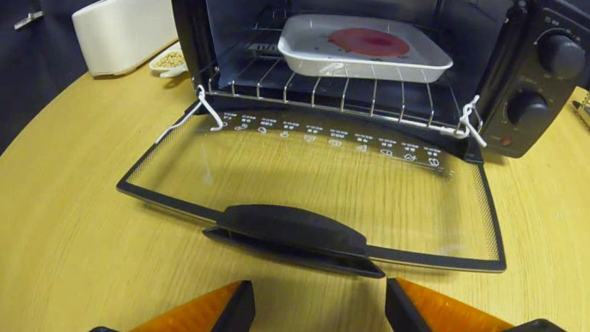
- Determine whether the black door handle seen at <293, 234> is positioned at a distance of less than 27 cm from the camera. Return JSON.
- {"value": true}
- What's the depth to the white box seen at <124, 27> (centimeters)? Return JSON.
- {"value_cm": 33.5}
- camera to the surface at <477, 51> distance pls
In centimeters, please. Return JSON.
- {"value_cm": 18.4}
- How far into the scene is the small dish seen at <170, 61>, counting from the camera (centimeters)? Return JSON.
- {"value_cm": 38.1}
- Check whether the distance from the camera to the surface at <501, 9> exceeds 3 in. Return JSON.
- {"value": true}
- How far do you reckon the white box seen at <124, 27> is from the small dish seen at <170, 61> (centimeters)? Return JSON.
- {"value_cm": 11.6}
